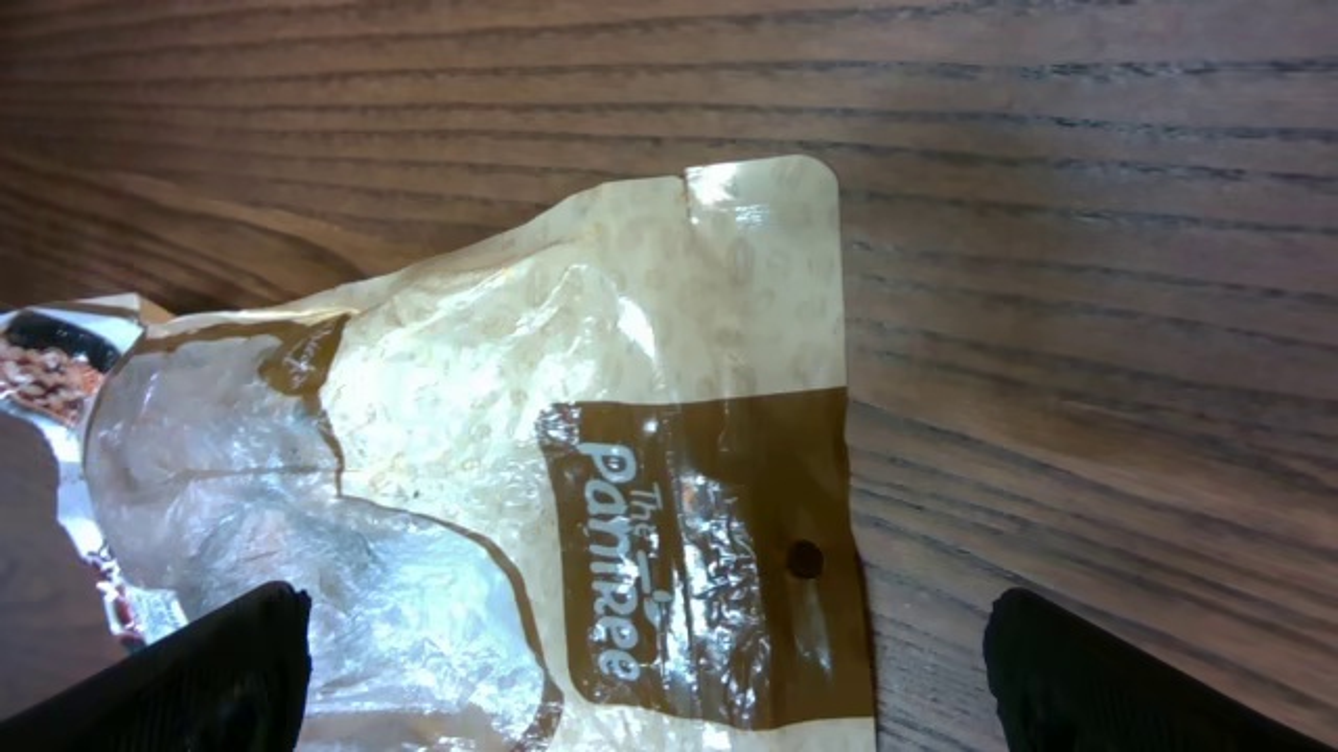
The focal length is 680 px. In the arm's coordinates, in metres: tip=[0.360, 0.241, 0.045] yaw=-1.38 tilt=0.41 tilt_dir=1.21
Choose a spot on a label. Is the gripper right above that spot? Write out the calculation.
Label: at (718, 629)
Going straight down, the gripper lands at: (738, 508)
Error right in the image ~ -0.003 m
Error up in the image ~ -0.026 m
Image right, in the arm's axes = (cos(yaw), sin(yaw)) = (cos(-1.38), sin(-1.38)) = (0.190, -0.982)
Image up, in the arm's axes = (-sin(yaw), cos(yaw)) = (0.982, 0.190)
Move = error right * image right + error up * image up = -0.003 * (0.190, -0.982) + (-0.026) * (0.982, 0.190) = (-0.026, -0.002) m
New position = tip + move = (0.360, 0.241) + (-0.026, -0.002) = (0.334, 0.239) m
Distance to move = sqrt((-0.026)**2 + (-0.002)**2) = 0.026 m
Lined up (within 0.02 m)? 0.026 >= 0.02, so no
